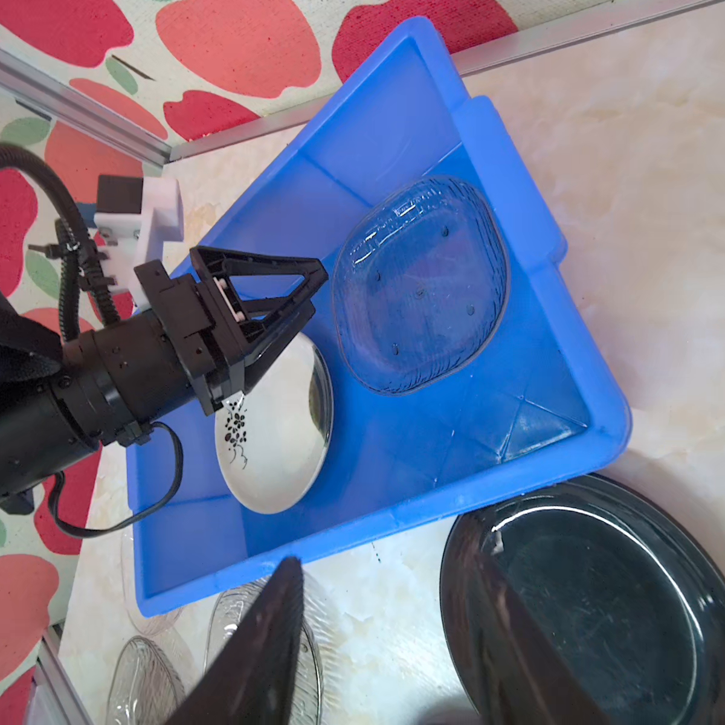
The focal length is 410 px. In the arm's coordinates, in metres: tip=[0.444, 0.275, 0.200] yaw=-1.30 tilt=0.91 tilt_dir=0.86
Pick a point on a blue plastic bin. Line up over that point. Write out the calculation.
Blue plastic bin: pixel (524, 421)
Spot straight below the gripper: (554, 505)
Offset right in the picture ~ -0.015 m
Offset up in the picture ~ 0.045 m
Picture right, in the arm's axes = (cos(yaw), sin(yaw)) = (cos(-1.30), sin(-1.30)) = (0.267, -0.964)
Picture up, in the arm's axes = (-sin(yaw), cos(yaw)) = (0.964, 0.267)
Move = offset right * picture right + offset up * picture up = -0.015 * (0.267, -0.964) + 0.045 * (0.964, 0.267) = (0.039, 0.026) m
New position = tip + move = (0.444, 0.275) + (0.039, 0.026) = (0.483, 0.301) m
Distance to move = sqrt(0.039**2 + 0.026**2) = 0.047 m
Lined up before moving (within 0.02 m)? 0.047 >= 0.02, so no
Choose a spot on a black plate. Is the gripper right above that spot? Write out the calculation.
Black plate: pixel (625, 592)
Spot straight below the gripper: (554, 505)
Offset right in the picture ~ 0.028 m
Offset up in the picture ~ -0.040 m
Picture right, in the arm's axes = (cos(yaw), sin(yaw)) = (cos(-1.30), sin(-1.30)) = (0.267, -0.964)
Picture up, in the arm's axes = (-sin(yaw), cos(yaw)) = (0.964, 0.267)
Move = offset right * picture right + offset up * picture up = 0.028 * (0.267, -0.964) + (-0.040) * (0.964, 0.267) = (-0.031, -0.038) m
New position = tip + move = (0.444, 0.275) + (-0.031, -0.038) = (0.413, 0.237) m
Distance to move = sqrt((-0.031)**2 + (-0.038)**2) = 0.049 m
Lined up (within 0.02 m)? 0.049 >= 0.02, so no
